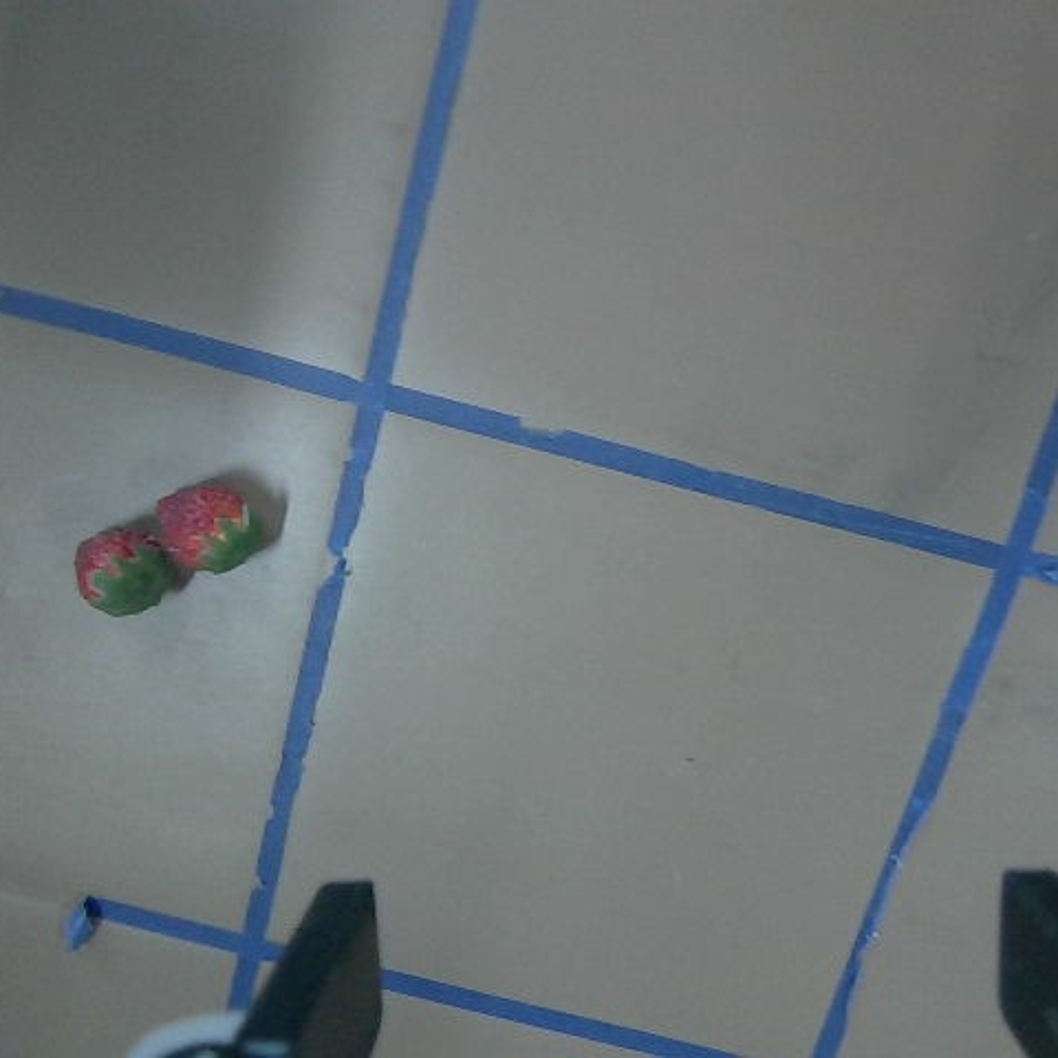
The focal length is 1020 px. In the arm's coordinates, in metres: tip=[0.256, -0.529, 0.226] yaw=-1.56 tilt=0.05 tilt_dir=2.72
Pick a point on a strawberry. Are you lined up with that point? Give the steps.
Strawberry: at (208, 523)
Going straight down, the gripper lands at: (656, 595)
Offset right in the image ~ -0.156 m
Offset up in the image ~ 0.036 m
Image right, in the arm's axes = (cos(yaw), sin(yaw)) = (cos(-1.56), sin(-1.56)) = (0.011, -1.000)
Image up, in the arm's axes = (-sin(yaw), cos(yaw)) = (1.000, 0.011)
Move = offset right * image right + offset up * image up = -0.156 * (0.011, -1.000) + 0.036 * (1.000, 0.011) = (0.034, 0.156) m
Goal = tip + move = (0.256, -0.529) + (0.034, 0.156) = (0.290, -0.373) m
Distance to move = sqrt(0.034**2 + 0.156**2) = 0.160 m
Lined up (within 0.02 m)? 0.160 >= 0.02, so no
